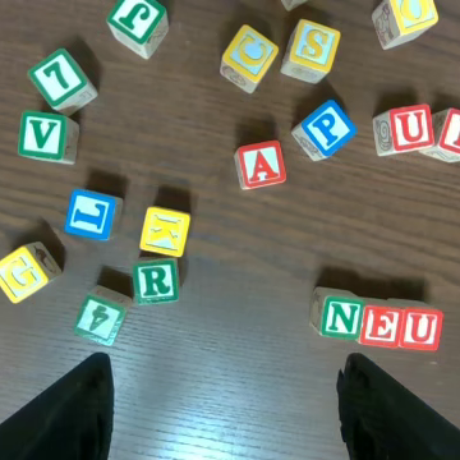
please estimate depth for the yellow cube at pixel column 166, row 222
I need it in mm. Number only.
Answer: 287
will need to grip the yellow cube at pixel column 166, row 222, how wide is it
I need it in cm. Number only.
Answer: 3.1
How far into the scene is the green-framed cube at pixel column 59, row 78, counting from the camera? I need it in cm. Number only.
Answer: 27.6
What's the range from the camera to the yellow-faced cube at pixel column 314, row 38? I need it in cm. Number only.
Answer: 28.4
